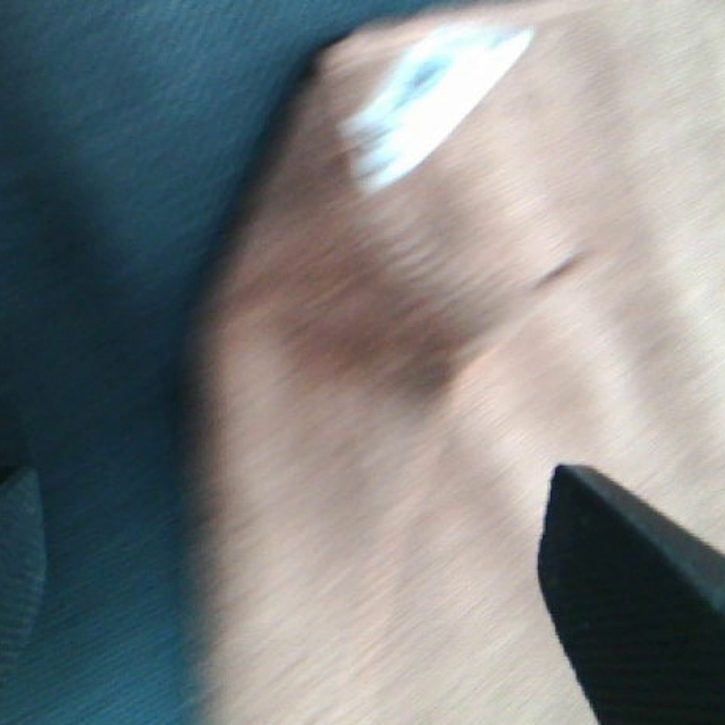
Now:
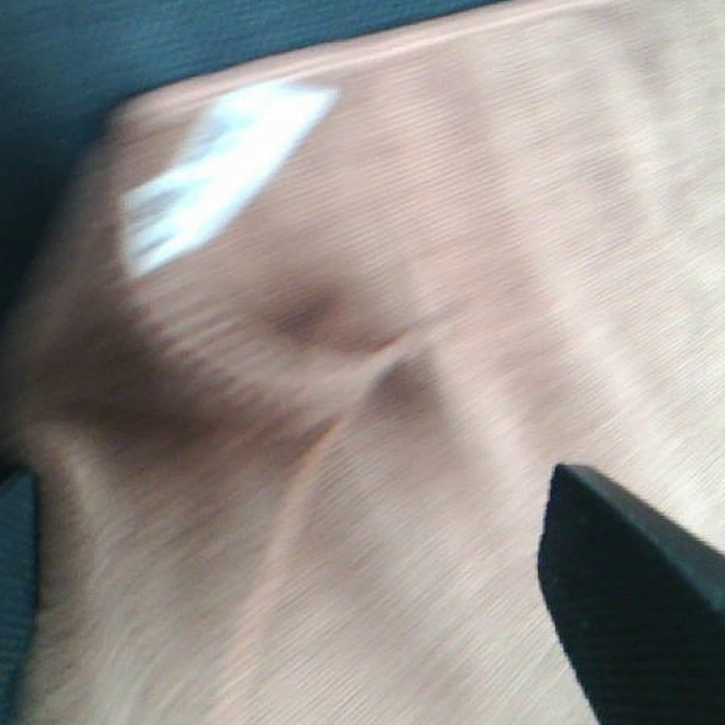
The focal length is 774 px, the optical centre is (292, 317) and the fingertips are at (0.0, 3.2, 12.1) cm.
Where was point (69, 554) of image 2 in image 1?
[241, 460]
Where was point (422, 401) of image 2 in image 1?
[553, 341]
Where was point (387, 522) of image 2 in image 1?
[516, 449]
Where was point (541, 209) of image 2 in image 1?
[660, 172]
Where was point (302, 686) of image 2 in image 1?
[439, 588]
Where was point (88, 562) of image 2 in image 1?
[257, 466]
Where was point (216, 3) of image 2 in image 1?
out of view
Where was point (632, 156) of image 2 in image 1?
out of view
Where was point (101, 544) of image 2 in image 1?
[268, 452]
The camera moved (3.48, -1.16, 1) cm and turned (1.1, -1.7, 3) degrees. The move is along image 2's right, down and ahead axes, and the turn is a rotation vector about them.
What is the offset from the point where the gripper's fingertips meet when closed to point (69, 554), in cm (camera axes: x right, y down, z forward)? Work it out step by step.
Match in image 1: (241, 460)
Lens distortion: small
With the camera's turn undone = (241, 460) rotated by (-1.1, 1.7, -3) degrees = (272, 477)
Parallax in x = 272 − 69 = 203 px
Pixels from centre = 272 − 292 = -20 px
Depth = (focal length × move right − pixels from centre × move ahead) ÷ parallax = (774 × 3.48 − (-20) × 1) ÷ 203 = (2693.52 − (-20)) ÷ 203 = 2713.52 ÷ 203 = 13.4 cm
Right of the camera = (x − centre x) × depth ÷ focal length = (69 − 292) × 13.4 ÷ 774 = -3.9 cm
Down from the camera = (y − centre y) × depth ÷ focal length = (554 − 317) × 13.4 ÷ 774 = 4.1 cm
Offset = (right, down, depth) − fingertips = (-3.9, 4.1, 13.4) − (0.0, 3.2, 12.1) = (-3.9, 0.9, 1.3) cm
Between the fingers? maybe
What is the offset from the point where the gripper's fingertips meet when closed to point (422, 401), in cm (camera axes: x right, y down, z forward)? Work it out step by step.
Match in image 1: (553, 341)
Lens distortion: small
With the camera's turn undone = (553, 341) rotated by (-1.1, 1.7, -3) degrees = (580, 342)
Parallax in x = 580 − 422 = 158 px
Pixels from centre = 580 − 292 = 288 px
Depth = (focal length × move right − pixels from centre × move ahead) ÷ parallax = (774 × 3.48 − 288 × 1) ÷ 158 = (2693.52 − 288) ÷ 158 = 2405.52 ÷ 158 = 15.2 cm
Right of the camera = (x − centre x) × depth ÷ focal length = (422 − 292) × 15.2 ÷ 774 = 2.6 cm
Down from the camera = (y − centre y) × depth ÷ focal length = (401 − 317) × 15.2 ÷ 774 = 1.6 cm
Offset = (right, down, depth) − fingertips = (2.6, 1.6, 15.2) − (0.0, 3.2, 12.1) = (2.6, -1.6, 3.1) cm
Between the fingers? no
